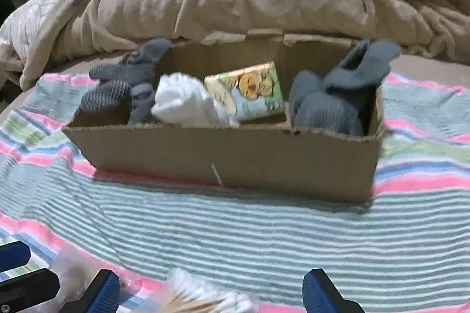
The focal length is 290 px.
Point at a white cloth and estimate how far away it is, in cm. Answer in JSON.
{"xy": [183, 99], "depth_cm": 16.7}
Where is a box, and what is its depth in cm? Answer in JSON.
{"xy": [317, 164], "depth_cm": 16.4}
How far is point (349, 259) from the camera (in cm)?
16.5
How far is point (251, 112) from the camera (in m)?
0.24
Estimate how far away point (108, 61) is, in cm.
53.7
